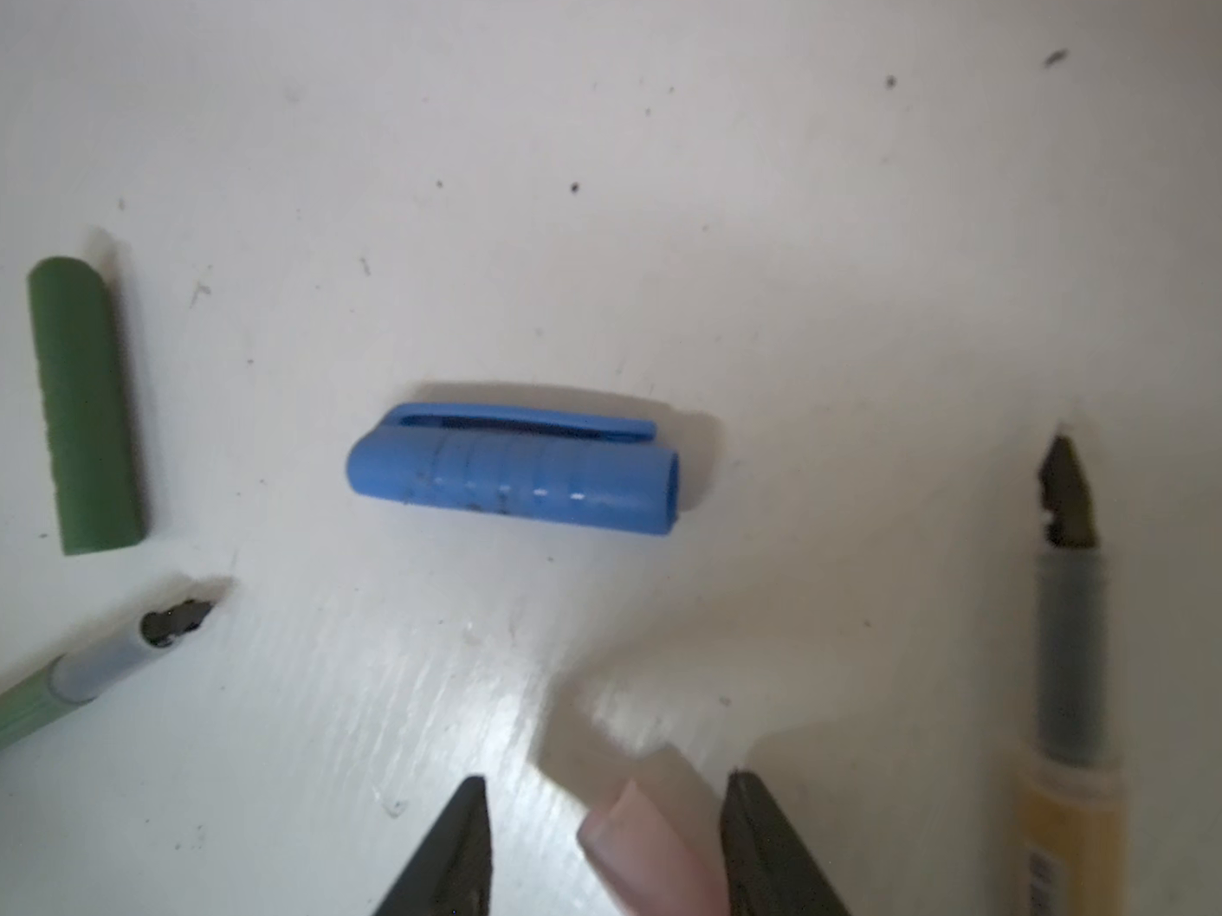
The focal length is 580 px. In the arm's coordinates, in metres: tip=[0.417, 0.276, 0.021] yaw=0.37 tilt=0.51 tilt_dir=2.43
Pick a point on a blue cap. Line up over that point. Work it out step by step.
Blue cap: pixel (549, 465)
Spot straight below the gripper: (614, 779)
Offset right in the picture ≈ -0.008 m
Offset up in the picture ≈ 0.052 m
Picture right, in the arm's axes = (cos(yaw), sin(yaw)) = (cos(0.37), sin(0.37)) = (0.932, 0.362)
Picture up, in the arm's axes = (-sin(yaw), cos(yaw)) = (-0.362, 0.932)
Move = offset right × picture right + offset up × picture up = -0.008 × (0.932, 0.362) + 0.052 × (-0.362, 0.932) = (-0.026, 0.046) m
Target = tip + move = (0.417, 0.276) + (-0.026, 0.046) = (0.391, 0.322) m
Length of the move = √((-0.026)² + 0.046²) = 0.053 m
Lined up to begin with (within 0.02 m)? 0.053 ≥ 0.02, so no
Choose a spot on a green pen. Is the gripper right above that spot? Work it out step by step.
Green pen: pixel (81, 674)
Spot straight below the gripper: (614, 779)
Offset right in the picture ≈ -0.115 m
Offset up in the picture ≈ 0.010 m
Picture right, in the arm's axes = (cos(yaw), sin(yaw)) = (cos(0.37), sin(0.37)) = (0.932, 0.362)
Picture up, in the arm's axes = (-sin(yaw), cos(yaw)) = (-0.362, 0.932)
Move = offset right × picture right + offset up × picture up = -0.115 × (0.932, 0.362) + 0.010 × (-0.362, 0.932) = (-0.111, -0.032) m
Target = tip + move = (0.417, 0.276) + (-0.111, -0.032) = (0.306, 0.244) m
Length of the move = √((-0.111)² + (-0.032)²) = 0.116 m
Lined up (within 0.02 m)? 0.116 ≥ 0.02, so no
